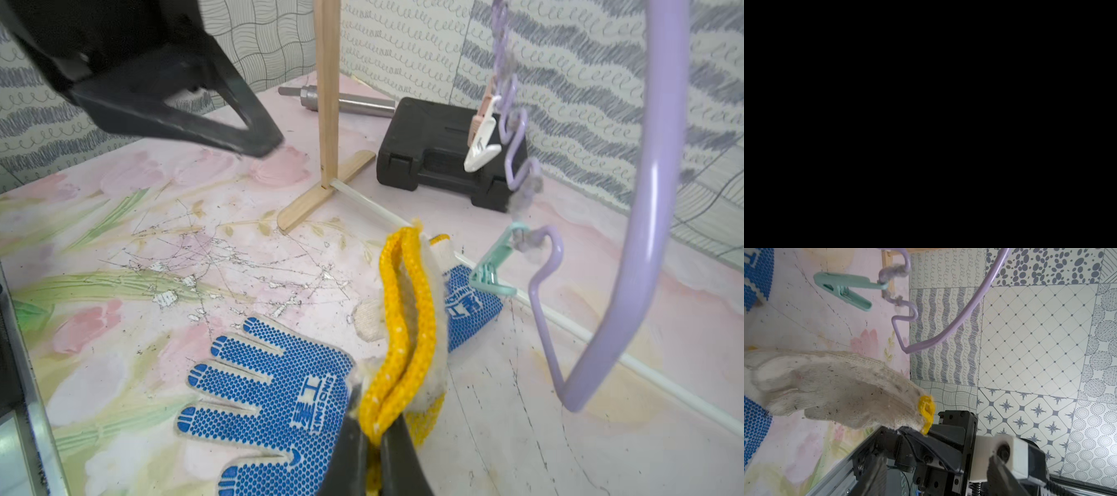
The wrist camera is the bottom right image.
[request] Gripper needs to face the mint-green plastic peg @ x=843, y=289. What's the shift across and up/down (cm)? A rough figure will do. Say it as you would aloud.
[reply] left by ten centimetres, then up by seven centimetres
[request] fingertips to the mint-green plastic peg @ x=843, y=289, forward component along the gripper's axis only (cm)? A rough figure will do. Say it as you would aloud.
[reply] fourteen centimetres
